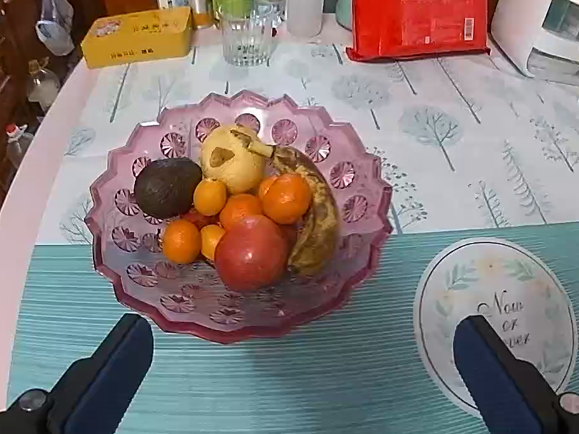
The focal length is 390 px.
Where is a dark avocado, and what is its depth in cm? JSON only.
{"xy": [165, 186], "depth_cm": 33.9}
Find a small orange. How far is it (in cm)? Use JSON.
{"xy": [182, 238], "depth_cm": 33.8}
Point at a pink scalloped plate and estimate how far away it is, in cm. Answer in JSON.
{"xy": [189, 298], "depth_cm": 31.6}
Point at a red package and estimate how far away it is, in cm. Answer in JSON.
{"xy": [408, 11], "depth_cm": 54.3}
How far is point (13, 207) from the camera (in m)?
0.398
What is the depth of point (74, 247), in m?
0.373
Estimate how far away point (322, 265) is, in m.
0.328
